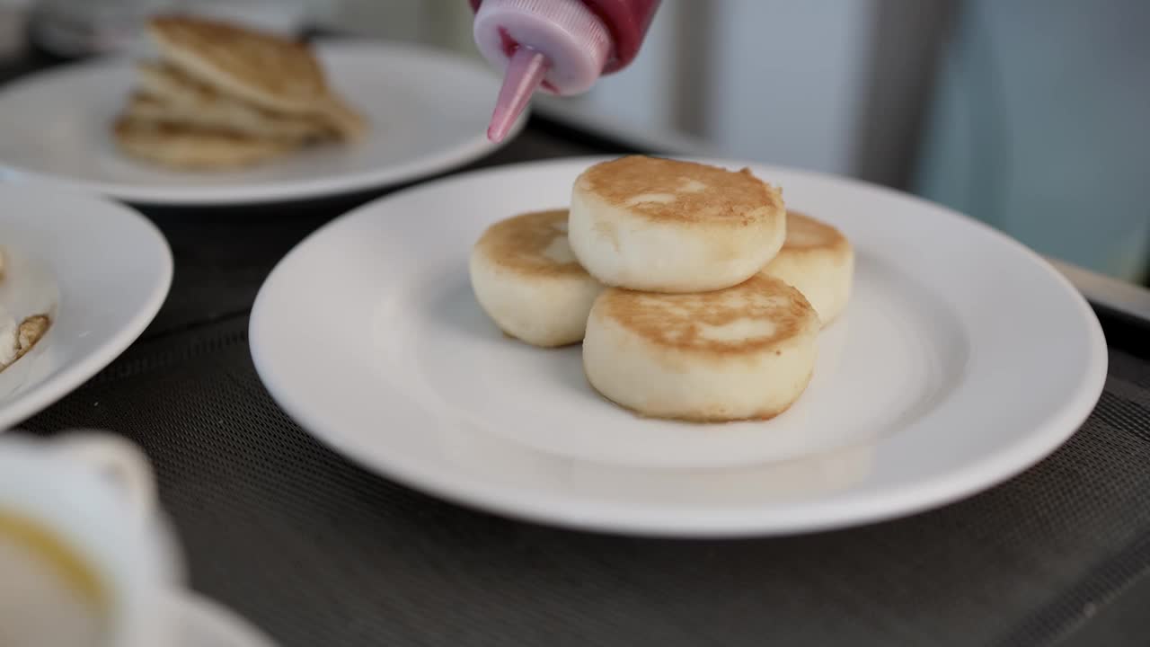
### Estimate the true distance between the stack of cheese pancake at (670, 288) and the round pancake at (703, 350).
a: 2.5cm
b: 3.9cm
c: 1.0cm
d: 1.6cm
b

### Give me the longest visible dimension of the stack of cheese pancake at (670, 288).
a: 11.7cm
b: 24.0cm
a

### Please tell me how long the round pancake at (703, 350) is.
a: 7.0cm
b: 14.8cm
a

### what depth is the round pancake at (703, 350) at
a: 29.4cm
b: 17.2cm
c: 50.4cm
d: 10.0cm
c

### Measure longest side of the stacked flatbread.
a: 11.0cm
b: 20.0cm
a

